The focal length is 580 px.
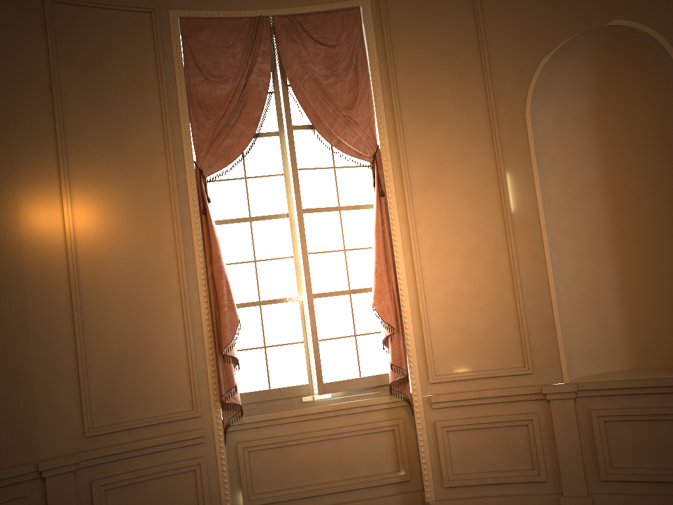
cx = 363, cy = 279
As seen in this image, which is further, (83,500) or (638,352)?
(638,352)

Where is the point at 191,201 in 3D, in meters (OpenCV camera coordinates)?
(-1.17, -0.53, 3.98)

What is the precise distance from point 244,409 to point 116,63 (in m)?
2.52

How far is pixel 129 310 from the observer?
376cm

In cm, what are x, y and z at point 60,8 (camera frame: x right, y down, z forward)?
(-196, -175, 377)

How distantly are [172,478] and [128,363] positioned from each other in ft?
2.59

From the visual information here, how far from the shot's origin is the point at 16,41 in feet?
11.8

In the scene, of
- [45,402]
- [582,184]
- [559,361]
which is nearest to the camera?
[45,402]

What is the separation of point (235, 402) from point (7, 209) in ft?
6.01

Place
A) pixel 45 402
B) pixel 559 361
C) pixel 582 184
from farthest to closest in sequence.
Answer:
pixel 582 184
pixel 559 361
pixel 45 402

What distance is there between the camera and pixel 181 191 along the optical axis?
3967 mm

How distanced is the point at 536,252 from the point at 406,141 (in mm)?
1197

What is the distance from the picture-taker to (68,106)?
3727mm

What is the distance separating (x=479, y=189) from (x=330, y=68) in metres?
1.38

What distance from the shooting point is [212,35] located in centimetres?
409

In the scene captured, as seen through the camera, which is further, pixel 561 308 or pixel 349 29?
pixel 349 29

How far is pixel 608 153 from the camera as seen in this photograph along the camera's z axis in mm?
4132

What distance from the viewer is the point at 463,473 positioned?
3993 millimetres

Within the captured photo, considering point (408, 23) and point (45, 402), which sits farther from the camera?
point (408, 23)

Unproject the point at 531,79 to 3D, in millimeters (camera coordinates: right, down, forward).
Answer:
(1133, -1350, 3932)

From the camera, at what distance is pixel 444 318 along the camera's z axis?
406 cm

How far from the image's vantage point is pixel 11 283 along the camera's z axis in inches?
135

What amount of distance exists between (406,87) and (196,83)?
4.83 feet
